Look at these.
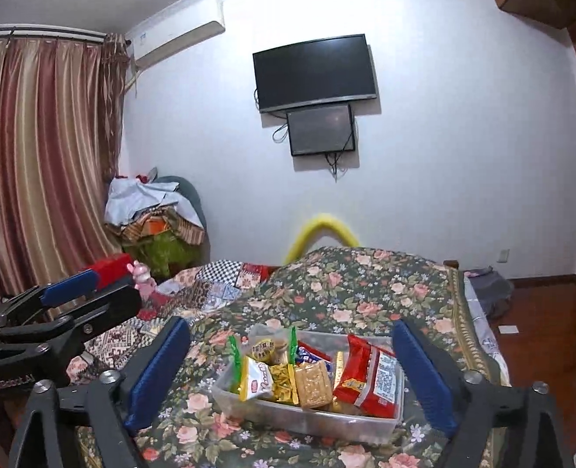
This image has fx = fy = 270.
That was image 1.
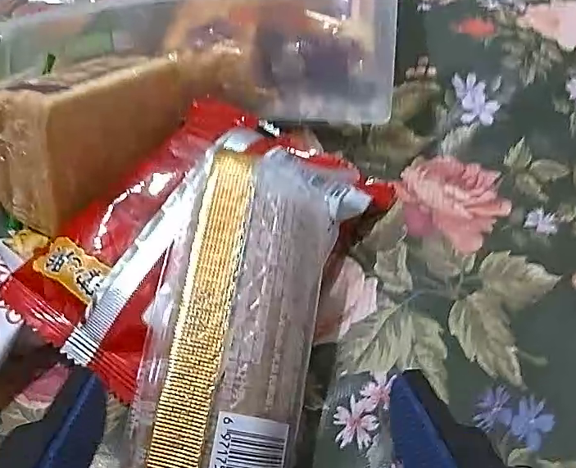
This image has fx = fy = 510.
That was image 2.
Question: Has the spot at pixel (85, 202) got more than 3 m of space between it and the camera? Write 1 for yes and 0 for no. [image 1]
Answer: 0

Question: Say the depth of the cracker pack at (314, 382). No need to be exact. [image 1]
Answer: ~0.3 m

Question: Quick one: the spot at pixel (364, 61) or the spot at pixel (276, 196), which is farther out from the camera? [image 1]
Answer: The spot at pixel (276, 196)

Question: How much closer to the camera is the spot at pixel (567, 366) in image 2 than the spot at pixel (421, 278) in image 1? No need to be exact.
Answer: 0.6 m

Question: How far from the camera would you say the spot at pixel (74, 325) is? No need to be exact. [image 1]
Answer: ~0.1 m

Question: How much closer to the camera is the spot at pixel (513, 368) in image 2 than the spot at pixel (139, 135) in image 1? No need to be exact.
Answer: 1.8 m

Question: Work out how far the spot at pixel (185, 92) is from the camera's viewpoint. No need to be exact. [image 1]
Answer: ~1.7 m

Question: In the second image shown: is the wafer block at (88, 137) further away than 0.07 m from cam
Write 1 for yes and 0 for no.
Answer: 1

